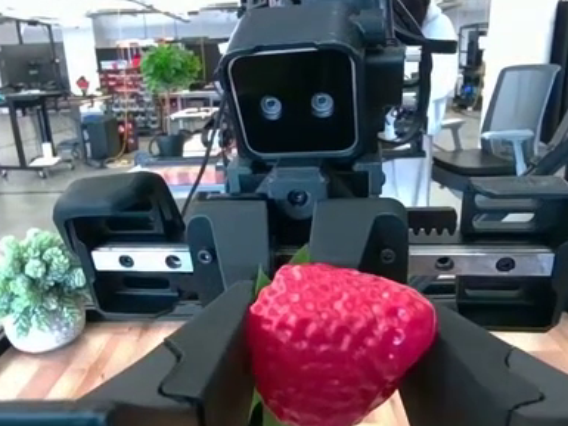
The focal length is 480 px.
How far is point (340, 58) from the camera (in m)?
0.153
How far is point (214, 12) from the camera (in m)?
5.083
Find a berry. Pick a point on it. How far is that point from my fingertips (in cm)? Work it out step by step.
Where the fingertips would meet: pixel (323, 313), depth ≈ 11.0 cm
Berry: pixel (338, 341), depth ≈ 8.0 cm
Forward = object depth - fingertip depth = 8.0 - 11.0 = -3.0 cm
Right of the fingertips ≈ 0.0 cm
Down from the fingertips ≈ 0.0 cm
Distance = √(forward² + right² + down²) = √((-3.0)² + 0.0² + 0.0²) = 3.0 cm
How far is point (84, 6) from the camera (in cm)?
491.2
